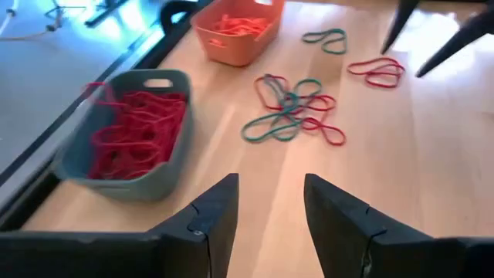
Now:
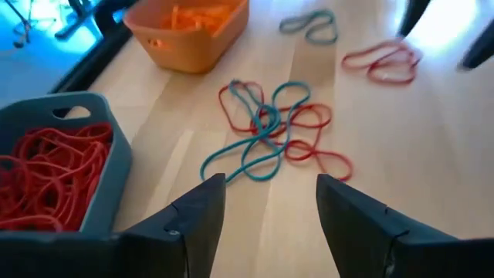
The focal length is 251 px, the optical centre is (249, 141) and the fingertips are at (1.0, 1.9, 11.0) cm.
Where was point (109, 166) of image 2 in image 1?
[188, 118]
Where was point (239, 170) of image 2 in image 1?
[268, 133]
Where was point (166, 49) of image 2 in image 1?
[219, 47]
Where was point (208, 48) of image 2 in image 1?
[250, 49]
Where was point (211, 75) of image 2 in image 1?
[249, 68]
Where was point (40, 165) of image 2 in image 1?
[141, 114]
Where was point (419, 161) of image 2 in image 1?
[392, 139]
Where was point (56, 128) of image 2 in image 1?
[148, 92]
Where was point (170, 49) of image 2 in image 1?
[222, 47]
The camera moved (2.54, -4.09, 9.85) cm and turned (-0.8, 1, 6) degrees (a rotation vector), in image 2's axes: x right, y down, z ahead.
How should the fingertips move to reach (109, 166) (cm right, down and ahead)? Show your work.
Match in image 1: (188, 118)
Lens distortion: small
Corrected for the turn = (188, 118) rotated by (0.8, -1, -6) degrees = (181, 121)
Shift in x = 181 - 109 = 72 px
Pixels from centre = 181 - 249 = -68 px
Depth = (focal length · move right - pixels from centre · move ahead) / shift = (251 · 2.54 - (-68) · 9.85) / 72 = (637.54 - (-669.8)) / 72 = 1307.34 / 72 = 18.2 cm
Right of the camera = (x - centre x) · depth / focal length = (109 - 249) · 18.2 / 251 = -10.2 cm
Down from the camera = (y - centre y) · depth / focal length = (166 - 141) · 18.2 / 251 = 1.8 cm
From the fingertips = (right, down, depth) - fingertips = (-10.2, 1.8, 18.2) - (1.0, 1.9, 11.0) = (-11.2, -0.1, 7.2) cm
Would the fingertips close on that exact spot? no
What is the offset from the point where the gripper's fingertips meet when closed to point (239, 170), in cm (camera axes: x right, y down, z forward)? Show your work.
Match in image 1: (268, 133)
Lens distortion: small
Corrected for the turn = (268, 133) rotated by (0.8, -1, -6) degrees = (262, 128)
Shift in y = 128 - 170 = -42 px
Pixels from centre = 128 - 141 = -13 px
Depth = (focal length · move down - pixels from centre · move ahead) / shift = (251 · (-4.09) - (-13) · 9.85) / (-42) = (-1026.59 - (-128.05)) / (-42) = -898.54 / (-42) = 21.4 cm
Right of the camera = (x - centre x) · depth / focal length = (239 - 249) · 21.4 / 251 = -0.9 cm
Down from the camera = (y - centre y) · depth / focal length = (170 - 141) · 21.4 / 251 = 2.5 cm
From the fingertips = (right, down, depth) - fingertips = (-0.9, 2.5, 21.4) - (1.0, 1.9, 11.0) = (-1.9, 0.6, 10.4) cm
Would the fingertips close on that exact spot? no
